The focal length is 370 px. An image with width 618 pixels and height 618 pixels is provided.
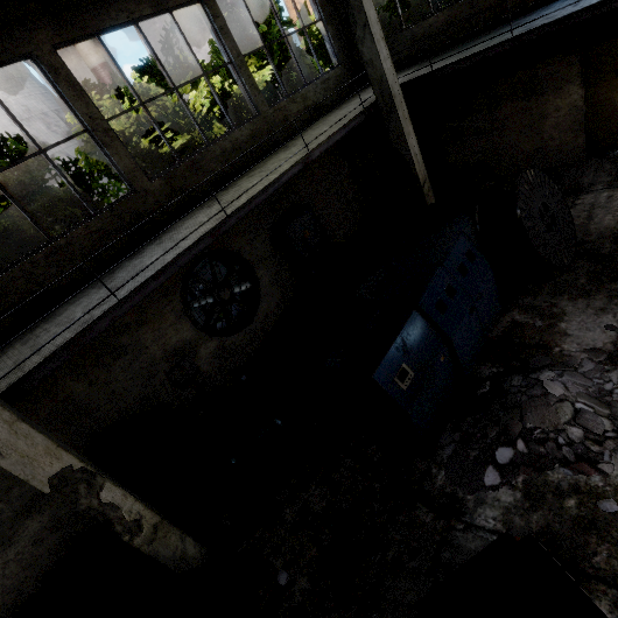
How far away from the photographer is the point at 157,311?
8472 millimetres

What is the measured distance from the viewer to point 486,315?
702 cm

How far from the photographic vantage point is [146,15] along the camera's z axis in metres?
8.07

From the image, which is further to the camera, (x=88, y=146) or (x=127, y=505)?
(x=88, y=146)

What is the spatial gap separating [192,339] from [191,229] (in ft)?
9.76

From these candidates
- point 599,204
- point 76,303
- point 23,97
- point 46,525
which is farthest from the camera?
point 23,97

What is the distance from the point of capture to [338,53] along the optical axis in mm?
11960

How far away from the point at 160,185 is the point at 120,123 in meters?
6.97

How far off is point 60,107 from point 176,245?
77.6m

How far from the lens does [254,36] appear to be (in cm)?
1882

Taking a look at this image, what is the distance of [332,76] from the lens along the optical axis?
1183 cm

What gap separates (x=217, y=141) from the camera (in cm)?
925

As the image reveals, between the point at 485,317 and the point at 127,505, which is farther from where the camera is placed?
the point at 485,317

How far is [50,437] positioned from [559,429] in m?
6.54

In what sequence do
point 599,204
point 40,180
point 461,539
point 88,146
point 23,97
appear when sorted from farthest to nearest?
point 23,97 > point 40,180 > point 88,146 > point 599,204 > point 461,539

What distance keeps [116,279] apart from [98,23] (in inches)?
197

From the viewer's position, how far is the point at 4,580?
22.6 feet

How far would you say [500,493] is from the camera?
16.0ft

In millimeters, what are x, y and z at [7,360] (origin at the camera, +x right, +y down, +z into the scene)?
(-4419, 771, 5778)

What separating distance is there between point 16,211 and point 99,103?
9.77 metres

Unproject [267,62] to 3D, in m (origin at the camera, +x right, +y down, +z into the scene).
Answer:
(-2.14, -13.15, 20.23)

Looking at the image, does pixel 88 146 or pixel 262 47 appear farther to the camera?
pixel 88 146

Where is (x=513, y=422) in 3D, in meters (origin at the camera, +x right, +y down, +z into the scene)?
(2.97, 1.65, 5.20)
